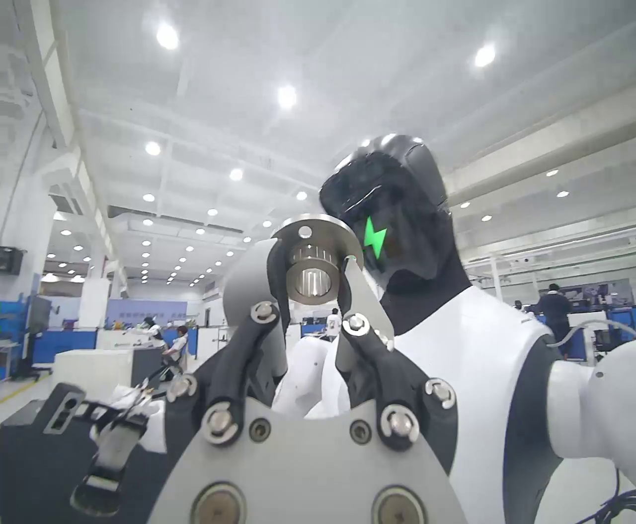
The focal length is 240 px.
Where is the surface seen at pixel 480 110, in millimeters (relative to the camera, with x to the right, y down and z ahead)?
(2290, -2079, 3023)

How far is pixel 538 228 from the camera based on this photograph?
4.824 metres

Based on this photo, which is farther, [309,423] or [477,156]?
[477,156]

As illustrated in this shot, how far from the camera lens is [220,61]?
277.7 cm

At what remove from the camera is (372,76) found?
2807 mm

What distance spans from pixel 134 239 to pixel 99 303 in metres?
1.879

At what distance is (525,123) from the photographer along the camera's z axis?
10.090 feet

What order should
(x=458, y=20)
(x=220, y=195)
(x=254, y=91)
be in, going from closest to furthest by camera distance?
(x=458, y=20) < (x=254, y=91) < (x=220, y=195)

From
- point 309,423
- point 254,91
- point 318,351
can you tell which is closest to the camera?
point 309,423

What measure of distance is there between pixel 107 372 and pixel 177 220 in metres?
6.104

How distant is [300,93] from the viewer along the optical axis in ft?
10.232

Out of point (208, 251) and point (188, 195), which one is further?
point (208, 251)

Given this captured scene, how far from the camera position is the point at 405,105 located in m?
3.134

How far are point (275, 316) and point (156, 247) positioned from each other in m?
7.961

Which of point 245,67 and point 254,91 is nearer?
point 245,67

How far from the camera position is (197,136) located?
390.0 centimetres

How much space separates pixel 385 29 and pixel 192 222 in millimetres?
5744

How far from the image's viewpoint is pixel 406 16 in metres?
2.158

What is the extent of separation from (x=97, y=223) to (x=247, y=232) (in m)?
3.462

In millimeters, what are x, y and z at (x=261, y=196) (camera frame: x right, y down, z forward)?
(-1051, -1502, 5169)

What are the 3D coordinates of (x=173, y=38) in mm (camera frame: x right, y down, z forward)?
(-1578, -2625, 2536)

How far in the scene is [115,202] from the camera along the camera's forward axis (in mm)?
5555

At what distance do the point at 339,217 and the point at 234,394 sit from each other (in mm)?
338
